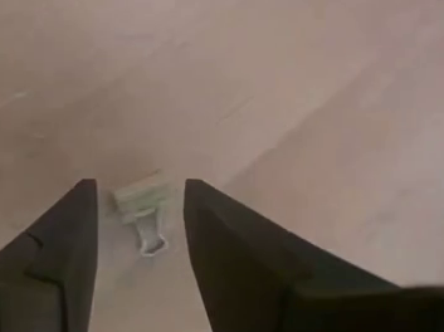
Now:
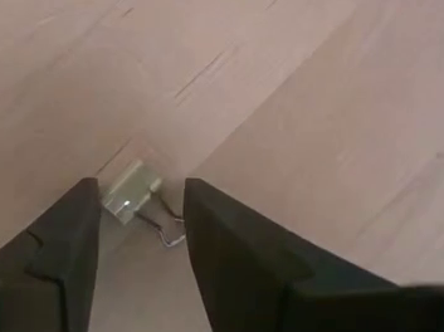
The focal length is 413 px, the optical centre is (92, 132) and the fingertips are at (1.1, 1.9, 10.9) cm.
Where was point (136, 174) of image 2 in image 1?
[156, 187]
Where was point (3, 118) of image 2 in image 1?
[51, 139]
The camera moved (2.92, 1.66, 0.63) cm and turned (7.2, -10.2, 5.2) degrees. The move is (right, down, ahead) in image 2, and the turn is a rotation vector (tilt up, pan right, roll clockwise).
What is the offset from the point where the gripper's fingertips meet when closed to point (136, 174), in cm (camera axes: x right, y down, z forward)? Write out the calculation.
Same point in image 1: (156, 187)
Lens distortion: small
Without the rotation = (156, 187) rotated by (-7.2, 10.2, -5.2) degrees = (245, 235)
Disparity in x = 245 - 136 = 109 px
Pixels from centre = 245 - 92 = 153 px
Depth = (focal length * move right - pixels from centre * move ahead) / disparity = (413 * 2.92 - 153 * 0.63) / 109 = (1205.96 - 96.39) / 109 = 1109.57 / 109 = 10.2 cm
Right of the camera = (x - centre x) * depth / focal length = (136 - 92) * 10.2 / 413 = 1.1 cm
Down from the camera = (y - centre y) * depth / focal length = (174 - 132) * 10.2 / 413 = 1.0 cm
Offset = (right, down, depth) - fingertips = (1.1, 1.0, 10.2) - (1.1, 1.9, 10.9) = (0.0, -0.9, -0.7) cm
Between the fingers? maybe
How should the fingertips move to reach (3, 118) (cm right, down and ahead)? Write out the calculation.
Same point in image 1: (51, 139)
Lens distortion: small
Without the rotation = (51, 139) rotated by (-7.2, 10.2, -5.2) degrees = (128, 192)
Disparity in x = 128 - 3 = 125 px
Pixels from centre = 128 - 92 = 36 px
Depth = (focal length * move right - pixels from centre * move ahead) / disparity = (413 * 2.92 - 36 * 0.63) / 125 = (1205.96 - 22.68) / 125 = 1183.28 / 125 = 9.5 cm
Right of the camera = (x - centre x) * depth / focal length = (3 - 92) * 9.5 / 413 = -2.0 cm
Down from the camera = (y - centre y) * depth / focal length = (118 - 132) * 9.5 / 413 = -0.3 cm
Offset = (right, down, depth) - fingertips = (-2.0, -0.3, 9.5) - (1.1, 1.9, 10.9) = (-3.1, -2.2, -1.4) cm
Between the fingers? no
